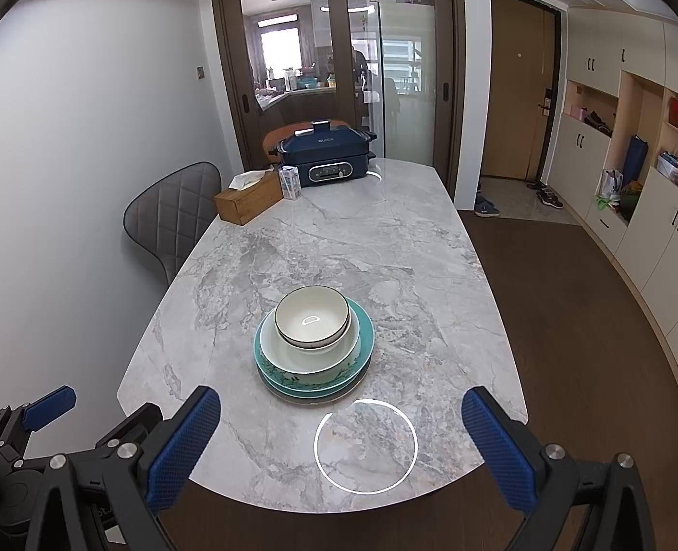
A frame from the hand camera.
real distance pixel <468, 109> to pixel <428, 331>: 1.87 metres
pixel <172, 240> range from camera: 1.05 metres
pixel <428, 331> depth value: 0.53 metres
